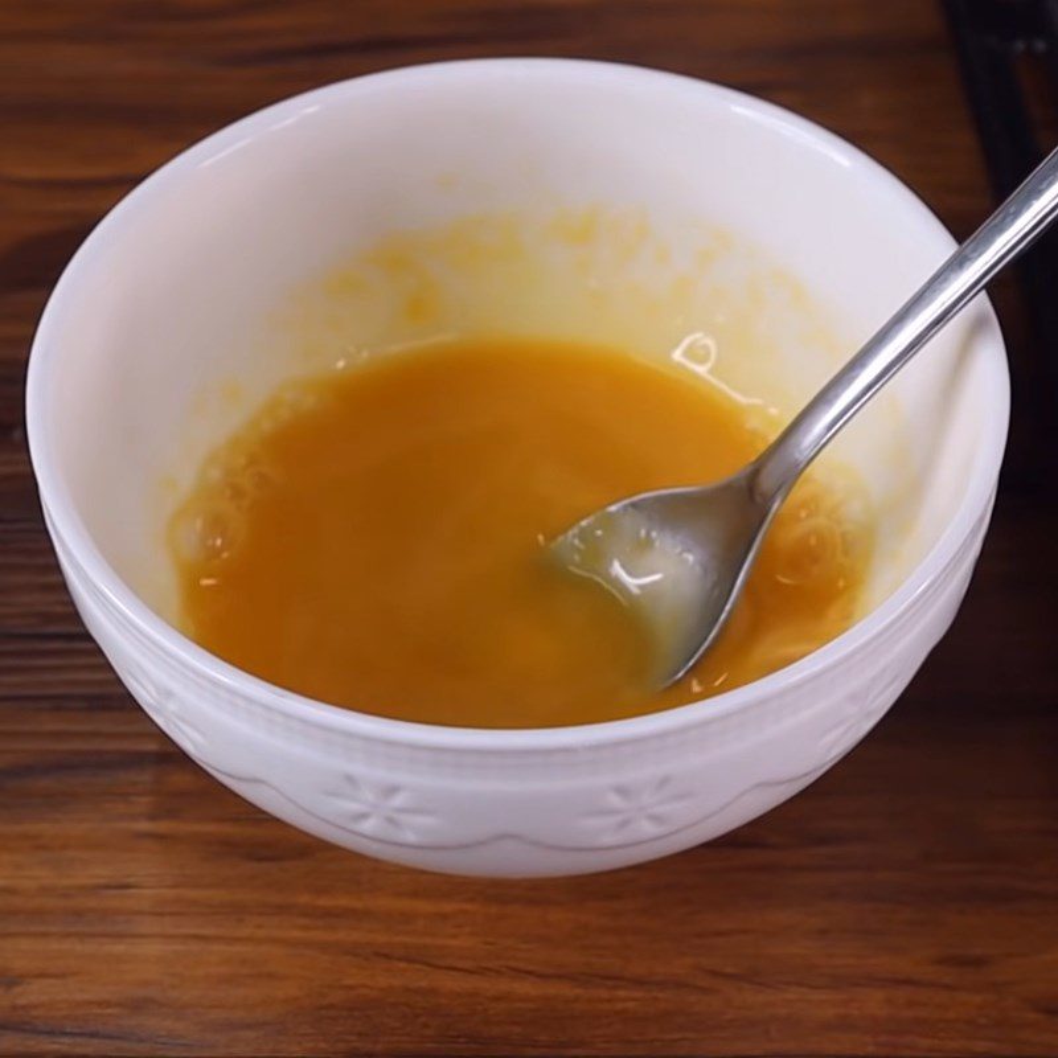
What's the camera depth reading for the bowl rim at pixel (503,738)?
Roughly 32.1 cm.

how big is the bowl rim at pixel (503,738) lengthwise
Roughly 12.8 cm.

